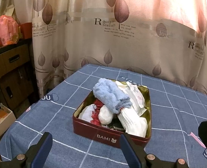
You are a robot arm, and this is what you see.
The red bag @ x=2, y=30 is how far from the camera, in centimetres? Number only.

47

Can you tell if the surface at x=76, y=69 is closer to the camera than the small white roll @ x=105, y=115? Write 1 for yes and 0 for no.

0

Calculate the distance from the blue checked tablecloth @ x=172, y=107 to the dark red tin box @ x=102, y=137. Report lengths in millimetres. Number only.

311

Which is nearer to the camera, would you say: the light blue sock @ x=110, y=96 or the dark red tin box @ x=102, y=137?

dark red tin box

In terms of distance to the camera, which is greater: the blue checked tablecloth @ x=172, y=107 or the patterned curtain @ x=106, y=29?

patterned curtain

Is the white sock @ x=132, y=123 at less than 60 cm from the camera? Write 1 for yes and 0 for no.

1

